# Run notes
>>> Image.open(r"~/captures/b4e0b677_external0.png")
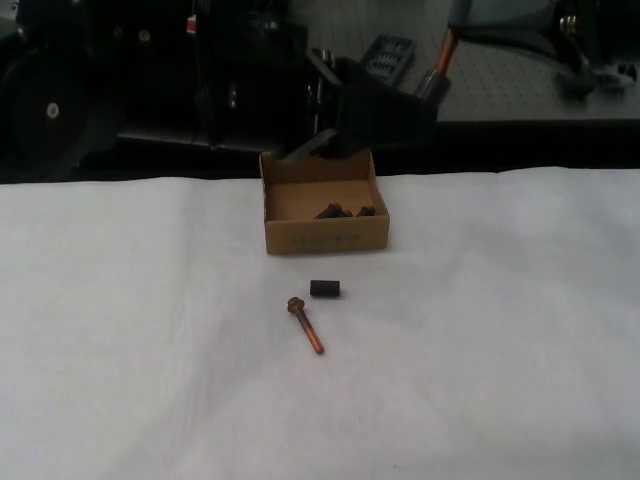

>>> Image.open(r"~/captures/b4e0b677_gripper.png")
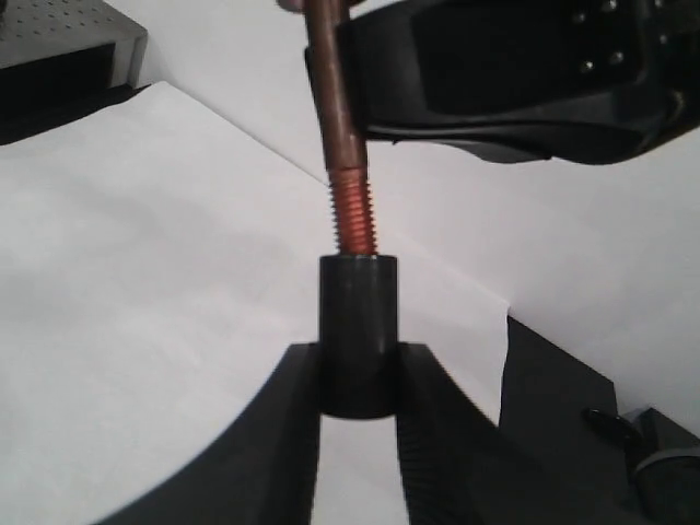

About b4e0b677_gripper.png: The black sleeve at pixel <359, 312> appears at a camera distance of 4.5 in.
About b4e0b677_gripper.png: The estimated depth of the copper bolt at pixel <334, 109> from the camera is 4.8 in.
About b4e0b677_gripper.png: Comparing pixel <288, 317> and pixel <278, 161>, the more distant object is pixel <278, 161>.
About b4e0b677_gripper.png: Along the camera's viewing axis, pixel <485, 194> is 26.3 in out.
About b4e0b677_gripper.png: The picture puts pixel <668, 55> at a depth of 4.6 in.
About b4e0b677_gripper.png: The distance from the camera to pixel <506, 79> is 4.8 in.
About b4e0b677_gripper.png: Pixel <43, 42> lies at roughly 23.2 in from the camera.
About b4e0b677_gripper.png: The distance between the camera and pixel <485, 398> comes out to 23.5 in.
